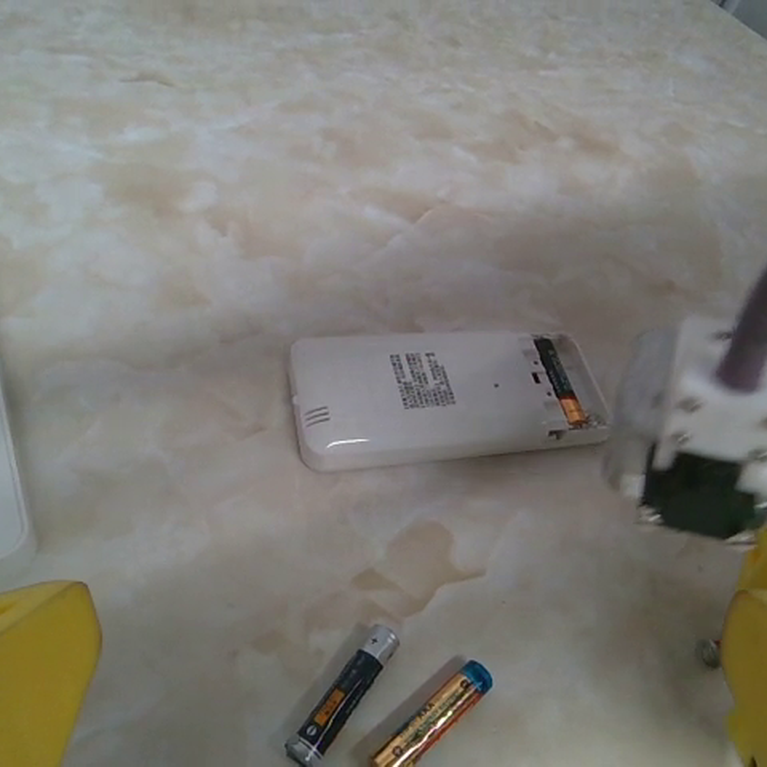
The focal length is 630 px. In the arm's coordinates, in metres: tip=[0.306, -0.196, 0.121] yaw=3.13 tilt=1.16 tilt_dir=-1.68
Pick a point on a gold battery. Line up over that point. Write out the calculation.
Gold battery: at (432, 713)
Spot straight below the gripper: (322, 745)
Offset right in the image: about 0.032 m
Offset up in the image: about 0.009 m
Image right, in the arm's axes = (cos(yaw), sin(yaw)) = (cos(3.13), sin(3.13)) = (-1.000, 0.012)
Image up, in the arm's axes = (-sin(yaw), cos(yaw)) = (-0.012, -1.000)
Move = offset right * image right + offset up * image up = 0.032 * (-1.000, 0.012) + 0.009 * (-0.012, -1.000) = (-0.032, -0.009) m
New position = tip + move = (0.306, -0.196) + (-0.032, -0.009) = (0.274, -0.205) m
Length of the move = sqrt((-0.032)^2 + (-0.009)^2) = 0.033 m
Already lined up (within 0.02 m)? 0.033 >= 0.02, so no
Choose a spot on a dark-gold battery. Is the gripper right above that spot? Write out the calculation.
Dark-gold battery: at (344, 710)
Spot straight below the gripper: (322, 745)
Offset right in the image: about 0.006 m
Offset up in the image: about 0.009 m
Image right, in the arm's axes = (cos(yaw), sin(yaw)) = (cos(3.13), sin(3.13)) = (-1.000, 0.012)
Image up, in the arm's axes = (-sin(yaw), cos(yaw)) = (-0.012, -1.000)
Move = offset right * image right + offset up * image up = 0.006 * (-1.000, 0.012) + 0.009 * (-0.012, -1.000) = (-0.006, -0.009) m
New position = tip + move = (0.306, -0.196) + (-0.006, -0.009) = (0.300, -0.205) m
Length of the move = sqrt((-0.006)^2 + (-0.009)^2) = 0.011 m
Lined up (within 0.02 m)? 0.011 < 0.02, so yes
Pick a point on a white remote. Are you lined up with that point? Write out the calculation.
White remote: at (432, 401)
Spot straight below the gripper: (322, 745)
Offset right in the image: about 0.030 m
Offset up in the image: about 0.113 m
Image right, in the arm's axes = (cos(yaw), sin(yaw)) = (cos(3.13), sin(3.13)) = (-1.000, 0.012)
Image up, in the arm's axes = (-sin(yaw), cos(yaw)) = (-0.012, -1.000)
Move = offset right * image right + offset up * image up = 0.030 * (-1.000, 0.012) + 0.113 * (-0.012, -1.000) = (-0.031, -0.113) m
New position = tip + move = (0.306, -0.196) + (-0.031, -0.113) = (0.275, -0.309) m
Length of the move = sqrt((-0.031)^2 + (-0.113)^2) = 0.117 m
Lined up (within 0.02 m)? 0.117 >= 0.02, so no
